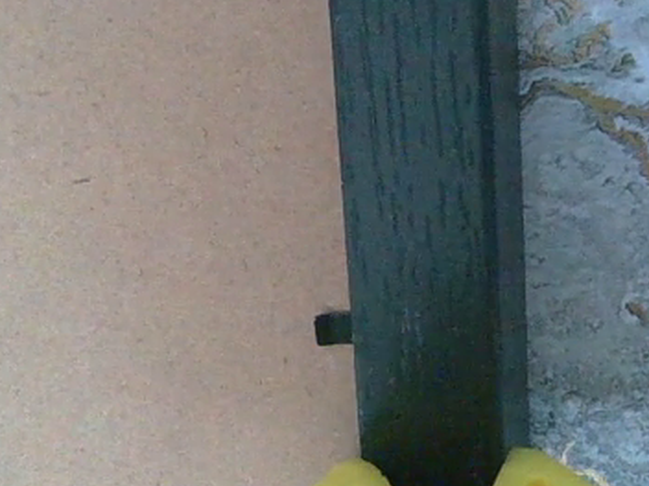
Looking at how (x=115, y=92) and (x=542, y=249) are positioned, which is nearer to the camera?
(x=542, y=249)

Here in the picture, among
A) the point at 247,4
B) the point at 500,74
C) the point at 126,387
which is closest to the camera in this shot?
the point at 500,74

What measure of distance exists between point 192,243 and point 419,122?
5.3cm

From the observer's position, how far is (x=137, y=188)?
12.7cm

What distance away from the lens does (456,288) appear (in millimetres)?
88

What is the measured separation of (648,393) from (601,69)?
1.88 inches

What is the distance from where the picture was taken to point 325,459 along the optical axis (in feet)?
0.407

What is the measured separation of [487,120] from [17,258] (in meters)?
0.095

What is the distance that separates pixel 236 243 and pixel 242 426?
0.032 m

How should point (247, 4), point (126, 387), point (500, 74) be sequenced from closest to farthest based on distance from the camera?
point (500, 74) → point (247, 4) → point (126, 387)

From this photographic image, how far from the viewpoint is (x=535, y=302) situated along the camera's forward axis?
0.105 m

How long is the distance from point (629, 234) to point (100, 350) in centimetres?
9.4

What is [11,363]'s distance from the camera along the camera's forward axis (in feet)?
0.478

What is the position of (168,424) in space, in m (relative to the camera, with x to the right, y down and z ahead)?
(-0.027, 0.032, 0.135)

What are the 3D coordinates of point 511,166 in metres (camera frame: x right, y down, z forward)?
(0.025, -0.010, 0.092)

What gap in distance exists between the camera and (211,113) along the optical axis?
0.119 m

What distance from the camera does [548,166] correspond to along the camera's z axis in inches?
3.94

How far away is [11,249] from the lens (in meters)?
0.140

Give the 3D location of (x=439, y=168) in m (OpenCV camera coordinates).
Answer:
(0.014, -0.009, 0.086)

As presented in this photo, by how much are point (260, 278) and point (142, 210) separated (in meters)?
0.024

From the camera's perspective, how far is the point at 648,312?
0.324 feet

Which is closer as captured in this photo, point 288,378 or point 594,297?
point 594,297
